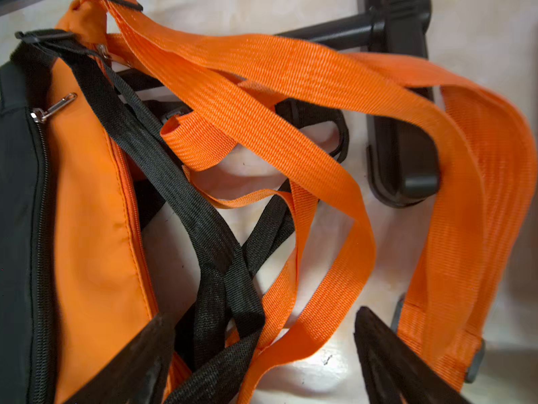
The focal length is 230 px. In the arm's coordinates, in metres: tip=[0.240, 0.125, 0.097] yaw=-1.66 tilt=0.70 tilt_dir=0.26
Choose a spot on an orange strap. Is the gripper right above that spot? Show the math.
Orange strap: pixel (376, 74)
Spot straight below the gripper: (293, 289)
Offset right in the picture ≈ 0.053 m
Offset up in the picture ≈ 0.106 m
Picture right, in the arm's axes = (cos(yaw), sin(yaw)) = (cos(-1.66), sin(-1.66)) = (-0.089, -0.996)
Picture up, in the arm's axes = (-sin(yaw), cos(yaw)) = (0.996, -0.089)
Move = offset right × picture right + offset up × picture up = 0.053 × (-0.089, -0.996) + 0.106 × (0.996, -0.089) = (0.101, -0.062) m
New position = tip + move = (0.240, 0.125) + (0.101, -0.062) = (0.341, 0.063) m
Length of the move = √(0.101² + (-0.062)²) = 0.119 m
Lined up (within 0.02 m)? 0.119 ≥ 0.02, so no
